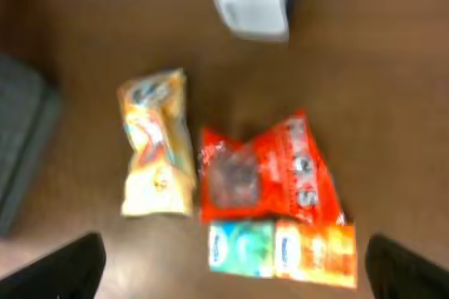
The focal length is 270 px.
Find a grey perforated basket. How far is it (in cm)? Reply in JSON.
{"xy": [15, 106], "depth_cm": 46.0}
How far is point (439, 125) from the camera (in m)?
0.26
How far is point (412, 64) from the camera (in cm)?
28.0
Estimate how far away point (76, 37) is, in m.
0.57
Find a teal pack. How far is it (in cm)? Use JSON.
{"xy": [240, 239], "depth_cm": 28.3}
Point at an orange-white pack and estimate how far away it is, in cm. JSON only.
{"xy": [266, 178], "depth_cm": 27.9}
